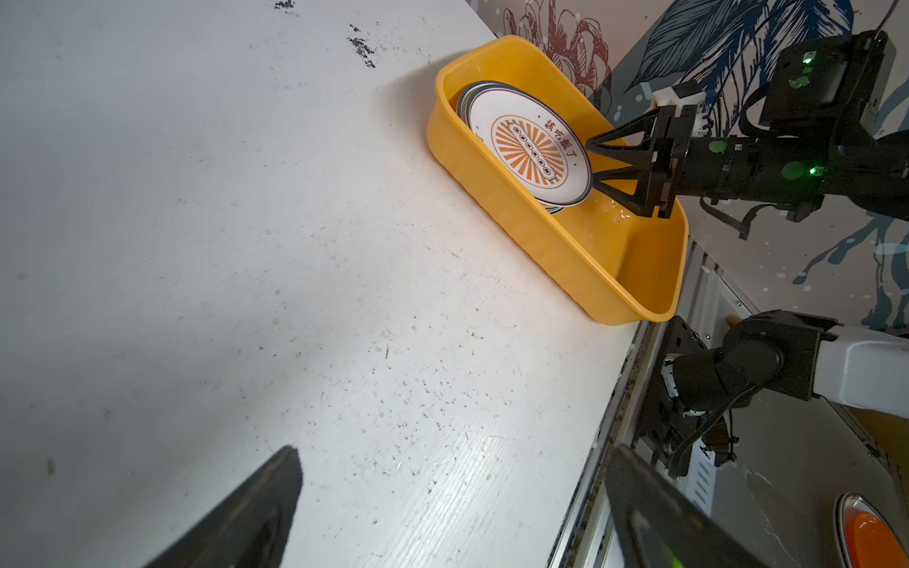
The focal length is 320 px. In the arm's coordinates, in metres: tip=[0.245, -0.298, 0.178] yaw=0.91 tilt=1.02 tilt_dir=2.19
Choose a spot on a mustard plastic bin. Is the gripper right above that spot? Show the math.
Mustard plastic bin: at (613, 255)
Going straight down, the gripper lands at: (349, 462)
Offset right in the picture ≈ 0.338 m
Offset up in the picture ≈ 0.246 m
Picture right, in the arm's axes = (cos(yaw), sin(yaw)) = (cos(0.91), sin(0.91)) = (0.614, 0.790)
Picture up, in the arm's axes = (-sin(yaw), cos(yaw)) = (-0.790, 0.614)
Move = offset right × picture right + offset up × picture up = 0.338 × (0.614, 0.790) + 0.246 × (-0.790, 0.614) = (0.013, 0.418) m
Target = tip + move = (0.245, -0.298) + (0.013, 0.418) = (0.258, 0.120) m
Distance to move = √(0.013² + 0.418²) = 0.418 m
Lined up (within 0.02 m)? 0.418 ≥ 0.02, so no
